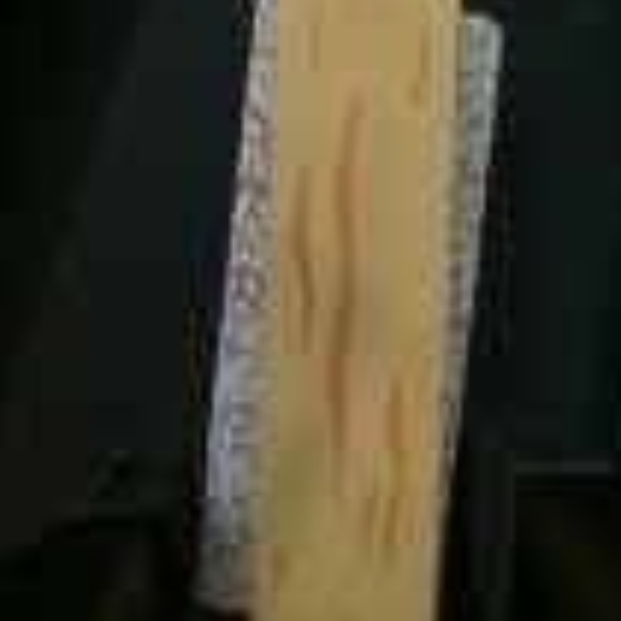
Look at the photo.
Q: Between the egg sushi @ [363, 310] and pixel [493, 375], what's closest to the camera?
A: The egg sushi @ [363, 310].
Q: which is nearer, pixel [286, 328] or pixel [91, 168]
A: Pixel [286, 328].
Q: how far away is pixel [393, 345] from the camera in this shot
A: About 12.5 centimetres.
Q: Given pixel [351, 594] and pixel [156, 286], return the one farther from the camera.
A: Pixel [156, 286].
Q: Not the pixel distance, the real one: how far is pixel [286, 328] from the egg sushi @ [363, 310]?
A: About 1.1 centimetres.
Q: Find the depth of pixel [470, 174].
A: About 13.2 centimetres.
